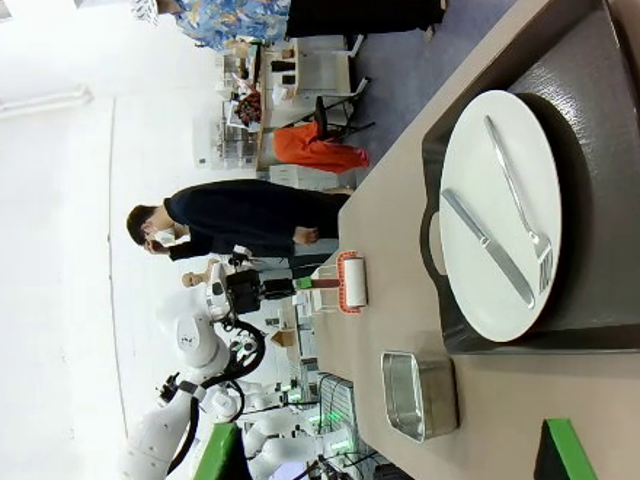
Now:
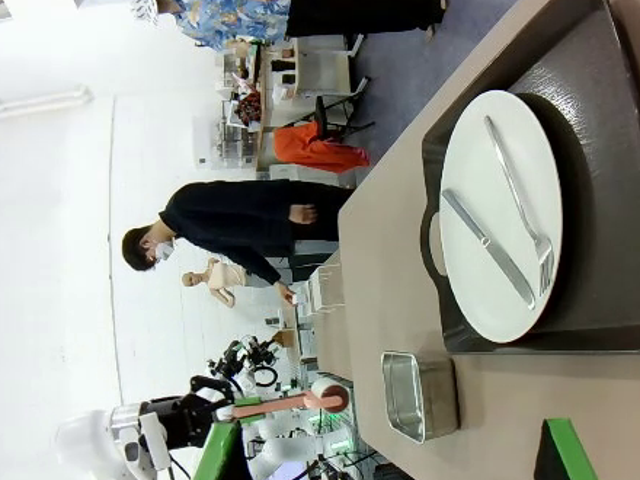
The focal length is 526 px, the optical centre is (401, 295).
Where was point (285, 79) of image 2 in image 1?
[285, 79]
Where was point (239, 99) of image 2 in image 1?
[239, 99]
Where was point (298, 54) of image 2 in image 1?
[298, 54]
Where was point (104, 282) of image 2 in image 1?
[103, 283]
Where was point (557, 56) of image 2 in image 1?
[557, 56]
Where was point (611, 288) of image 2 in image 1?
[610, 288]
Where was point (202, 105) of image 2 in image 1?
[202, 105]
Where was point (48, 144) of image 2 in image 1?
[48, 144]
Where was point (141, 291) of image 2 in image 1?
[141, 291]
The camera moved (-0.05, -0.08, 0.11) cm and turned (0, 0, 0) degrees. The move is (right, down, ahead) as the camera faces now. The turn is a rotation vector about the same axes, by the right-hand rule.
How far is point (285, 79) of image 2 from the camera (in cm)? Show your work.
Match in image 1: (285, 79)
Lens distortion: too large to triangulate
Depth ≈ 385.2 cm
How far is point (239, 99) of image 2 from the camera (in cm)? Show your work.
Match in image 1: (239, 99)
Lens distortion: too large to triangulate
Depth ≈ 388.8 cm
